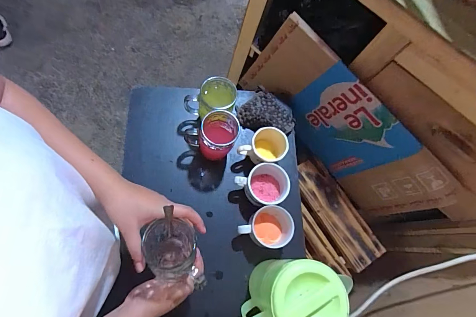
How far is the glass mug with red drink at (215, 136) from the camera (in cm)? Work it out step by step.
Endpoints: (217, 110), (217, 161)
Actual span ≈ 11.0 cm
Span in pixels = 161 - 110 = 51 px
Focal length ≈ 290 px
Depth = focal length × actual span / span in pixels = 290 × 11.0 / 51 = 62.5 cm
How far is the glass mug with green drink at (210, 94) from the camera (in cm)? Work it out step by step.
Endpoints: (184, 99), (236, 99)
Actual span ≈ 11.6 cm
Span in pixels = 236 - 184 = 52 px
Depth = focal length × actual span / span in pixels = 290 × 11.6 / 52 = 64.7 cm
